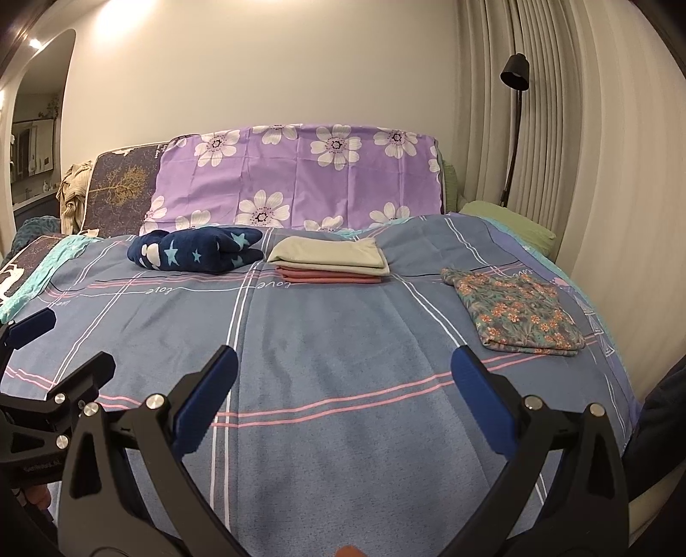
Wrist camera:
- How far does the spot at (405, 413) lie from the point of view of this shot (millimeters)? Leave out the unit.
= 253
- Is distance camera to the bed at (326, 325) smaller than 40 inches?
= yes
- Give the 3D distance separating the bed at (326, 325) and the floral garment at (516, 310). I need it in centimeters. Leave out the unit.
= 31.6
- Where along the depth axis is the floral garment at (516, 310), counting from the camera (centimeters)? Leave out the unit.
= 37.0
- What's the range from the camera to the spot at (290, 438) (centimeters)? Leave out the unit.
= 22.6
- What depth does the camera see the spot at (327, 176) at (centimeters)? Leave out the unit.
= 115.2
